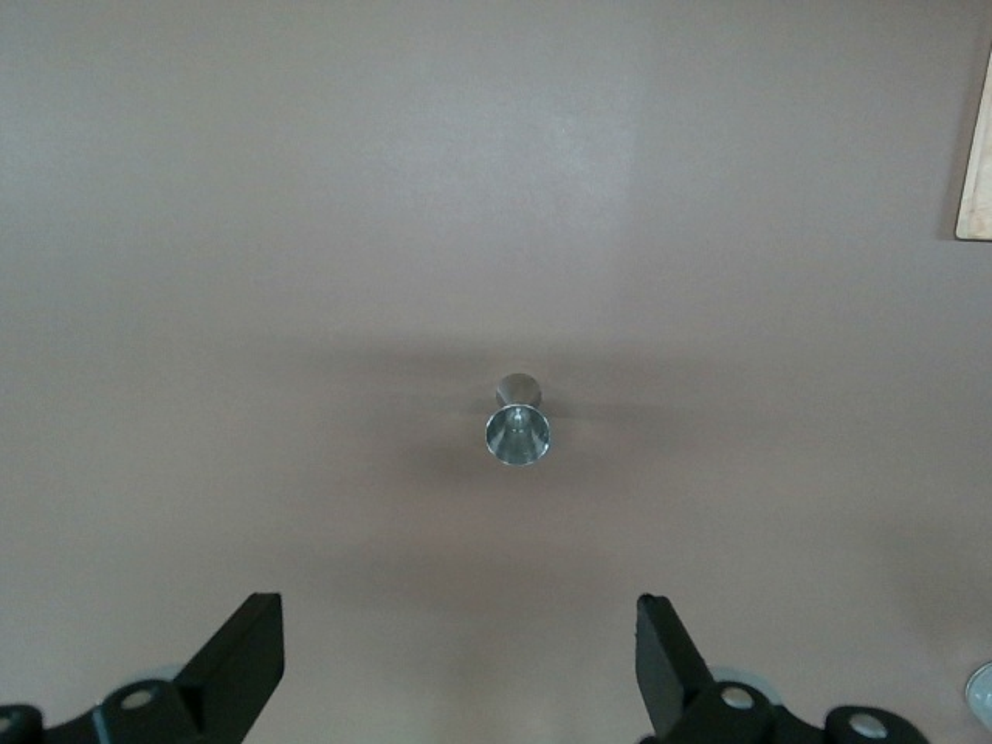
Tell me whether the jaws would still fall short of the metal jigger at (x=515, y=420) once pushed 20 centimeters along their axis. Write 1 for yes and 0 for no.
1

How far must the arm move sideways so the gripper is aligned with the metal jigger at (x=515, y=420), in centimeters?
Should be 2.0 centimeters right.

